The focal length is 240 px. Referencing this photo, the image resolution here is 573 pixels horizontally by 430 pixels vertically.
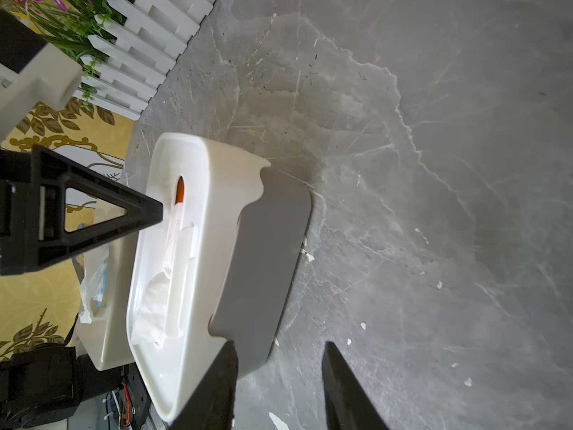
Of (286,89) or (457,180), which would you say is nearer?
(457,180)

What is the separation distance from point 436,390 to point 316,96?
23.7 cm

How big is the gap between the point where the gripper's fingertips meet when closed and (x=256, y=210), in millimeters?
92

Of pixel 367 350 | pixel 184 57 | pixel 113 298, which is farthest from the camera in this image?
pixel 184 57

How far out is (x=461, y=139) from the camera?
6.55 inches

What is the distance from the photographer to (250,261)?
0.581ft

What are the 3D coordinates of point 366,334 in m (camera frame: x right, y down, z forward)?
(0.059, 0.084, 0.185)

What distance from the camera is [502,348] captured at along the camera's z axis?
0.14m

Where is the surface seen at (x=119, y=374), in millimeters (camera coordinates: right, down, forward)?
(-276, 246, 383)

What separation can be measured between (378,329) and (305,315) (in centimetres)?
6.2

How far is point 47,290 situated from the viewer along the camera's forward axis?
52.2 centimetres

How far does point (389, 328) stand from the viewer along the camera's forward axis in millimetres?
176

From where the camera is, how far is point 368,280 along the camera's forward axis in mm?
189

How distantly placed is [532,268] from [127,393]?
0.50m

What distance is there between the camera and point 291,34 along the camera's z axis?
10.66 inches

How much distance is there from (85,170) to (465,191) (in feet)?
0.85

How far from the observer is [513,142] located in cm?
15.1

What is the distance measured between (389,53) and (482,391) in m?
0.23

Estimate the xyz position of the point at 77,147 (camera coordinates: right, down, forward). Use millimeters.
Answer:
(-458, -138, 503)

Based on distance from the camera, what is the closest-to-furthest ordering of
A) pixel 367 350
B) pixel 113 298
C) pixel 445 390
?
pixel 445 390 < pixel 367 350 < pixel 113 298

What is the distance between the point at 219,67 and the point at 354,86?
22.6 centimetres

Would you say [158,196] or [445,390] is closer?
[445,390]

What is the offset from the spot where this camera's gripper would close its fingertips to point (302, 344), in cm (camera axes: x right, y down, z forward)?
(1.8, 5.6, 12.0)

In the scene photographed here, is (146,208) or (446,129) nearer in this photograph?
(446,129)

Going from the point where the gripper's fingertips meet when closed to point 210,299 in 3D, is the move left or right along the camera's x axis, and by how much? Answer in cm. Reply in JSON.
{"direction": "left", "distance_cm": 4.6}

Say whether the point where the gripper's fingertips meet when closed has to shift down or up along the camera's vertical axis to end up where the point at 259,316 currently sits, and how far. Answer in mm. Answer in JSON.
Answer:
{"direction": "down", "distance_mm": 28}

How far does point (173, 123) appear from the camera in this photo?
16.24 inches
